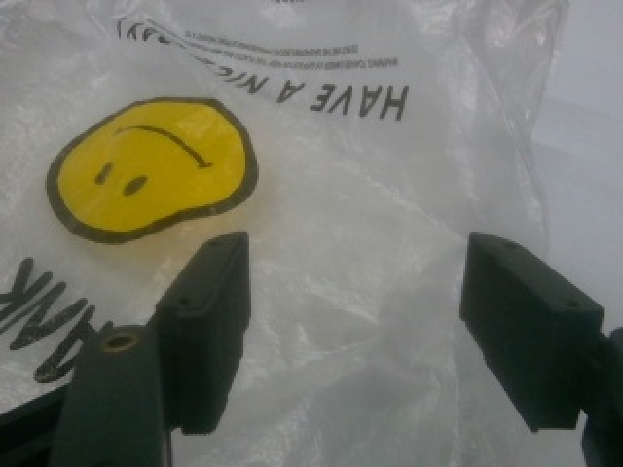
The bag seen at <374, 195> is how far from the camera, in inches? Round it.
8
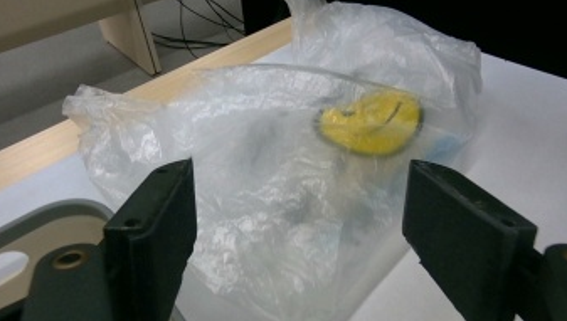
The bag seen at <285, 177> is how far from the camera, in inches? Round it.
11
